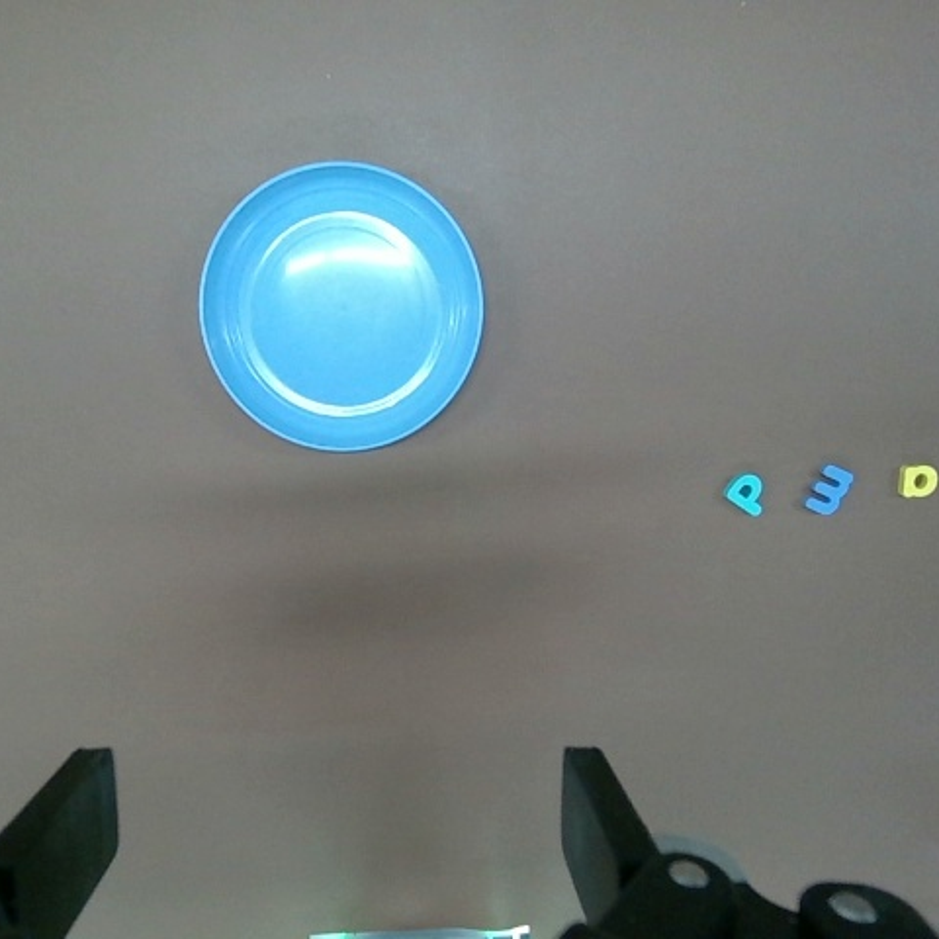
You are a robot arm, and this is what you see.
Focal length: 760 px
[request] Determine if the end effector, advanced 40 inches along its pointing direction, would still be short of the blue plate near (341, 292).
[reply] No.
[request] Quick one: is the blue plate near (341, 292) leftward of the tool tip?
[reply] Yes.
